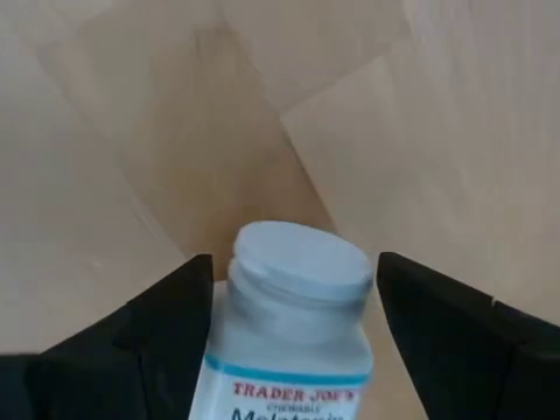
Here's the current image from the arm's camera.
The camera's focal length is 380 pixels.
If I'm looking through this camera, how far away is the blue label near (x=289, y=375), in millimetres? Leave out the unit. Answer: 93
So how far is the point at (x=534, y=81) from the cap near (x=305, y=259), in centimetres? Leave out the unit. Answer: 9.8
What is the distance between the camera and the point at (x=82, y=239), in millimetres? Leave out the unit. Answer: 112
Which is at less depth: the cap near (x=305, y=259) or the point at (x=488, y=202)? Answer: cap near (x=305, y=259)
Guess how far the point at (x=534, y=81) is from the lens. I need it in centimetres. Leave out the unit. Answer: 12.7
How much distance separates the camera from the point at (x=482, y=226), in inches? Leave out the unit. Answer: 5.6
